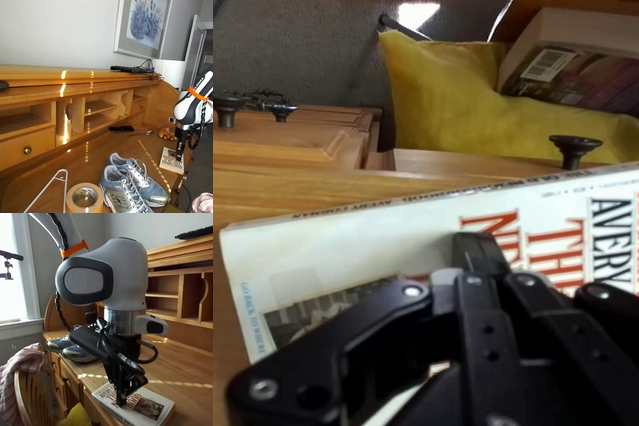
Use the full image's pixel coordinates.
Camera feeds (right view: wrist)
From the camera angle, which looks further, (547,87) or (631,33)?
(547,87)

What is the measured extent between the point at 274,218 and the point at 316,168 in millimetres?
34

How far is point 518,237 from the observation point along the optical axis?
17.1 centimetres

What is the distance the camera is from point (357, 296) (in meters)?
0.172

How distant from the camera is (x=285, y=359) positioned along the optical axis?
3.59 inches

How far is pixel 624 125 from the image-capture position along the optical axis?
18.90 inches

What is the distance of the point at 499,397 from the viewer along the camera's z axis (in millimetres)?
76

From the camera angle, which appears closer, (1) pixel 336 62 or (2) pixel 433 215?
(2) pixel 433 215

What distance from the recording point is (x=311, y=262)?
166 mm

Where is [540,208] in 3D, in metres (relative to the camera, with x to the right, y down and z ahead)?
(0.042, -0.002, 0.169)

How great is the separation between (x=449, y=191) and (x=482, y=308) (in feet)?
0.255

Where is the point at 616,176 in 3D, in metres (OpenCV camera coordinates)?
(0.070, -0.013, 0.169)

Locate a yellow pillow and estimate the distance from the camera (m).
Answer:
[461,112], 0.426 m

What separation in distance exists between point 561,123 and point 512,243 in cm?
32.6

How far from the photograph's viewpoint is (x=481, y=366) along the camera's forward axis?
0.086 meters

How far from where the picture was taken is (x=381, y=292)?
0.120 m

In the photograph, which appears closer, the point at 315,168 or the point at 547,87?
the point at 315,168

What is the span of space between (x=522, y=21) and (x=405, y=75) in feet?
0.380
